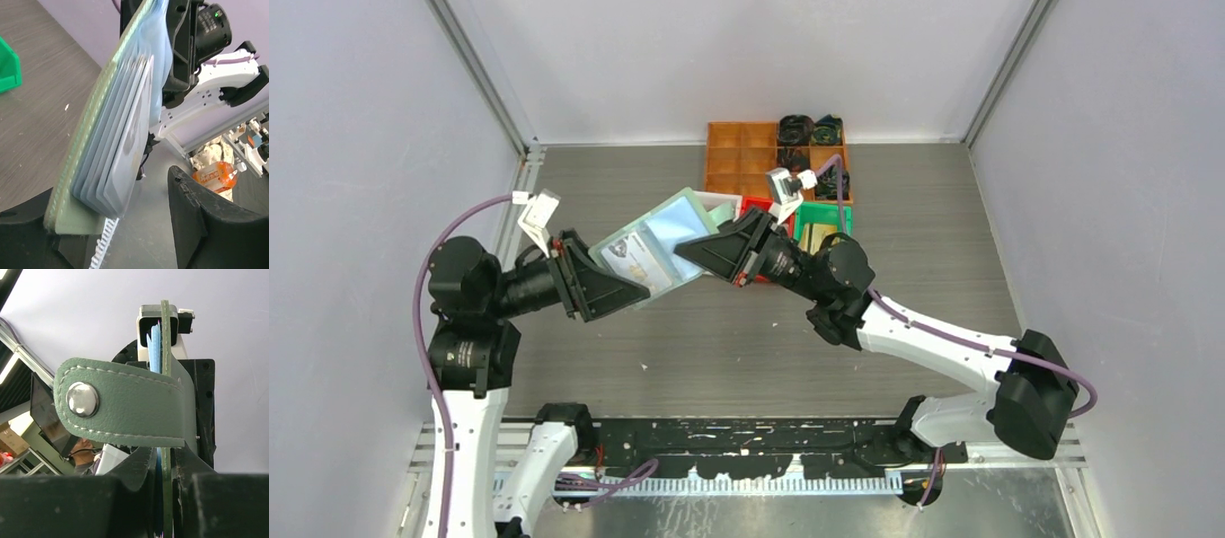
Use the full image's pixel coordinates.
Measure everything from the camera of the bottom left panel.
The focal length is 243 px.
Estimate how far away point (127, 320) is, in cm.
65.1
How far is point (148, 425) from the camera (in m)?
0.088
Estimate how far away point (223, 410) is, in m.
0.689
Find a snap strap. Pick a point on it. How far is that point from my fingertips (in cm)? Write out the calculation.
Where the fingertips would meet: pixel (163, 435), depth ≈ 14.9 cm
Snap strap: pixel (124, 409), depth ≈ 8.5 cm
Ahead = object depth - fingertip depth = 8.5 - 14.9 = -6.4 cm
Right of the fingertips ≈ -1.2 cm
Down from the fingertips ≈ -1.7 cm
Distance = √(ahead² + right² + down²) = √((-6.4)² + (-1.2)² + (-1.7)²) = 6.7 cm
